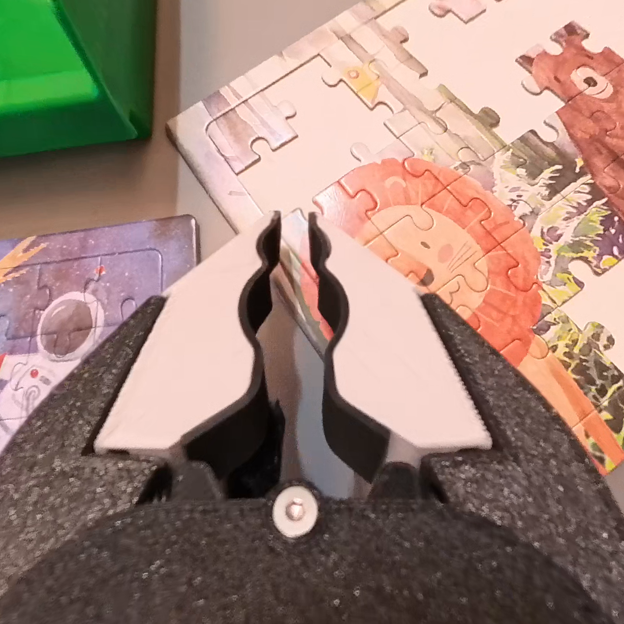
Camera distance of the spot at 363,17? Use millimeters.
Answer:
182 millimetres.
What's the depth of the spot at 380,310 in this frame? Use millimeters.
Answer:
92 millimetres.
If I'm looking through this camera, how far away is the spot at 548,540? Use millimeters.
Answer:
58 millimetres.
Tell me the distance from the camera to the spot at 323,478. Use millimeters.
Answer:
149 millimetres.
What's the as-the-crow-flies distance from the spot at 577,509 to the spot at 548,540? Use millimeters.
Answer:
7 millimetres.
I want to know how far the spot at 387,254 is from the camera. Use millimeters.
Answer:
161 millimetres.
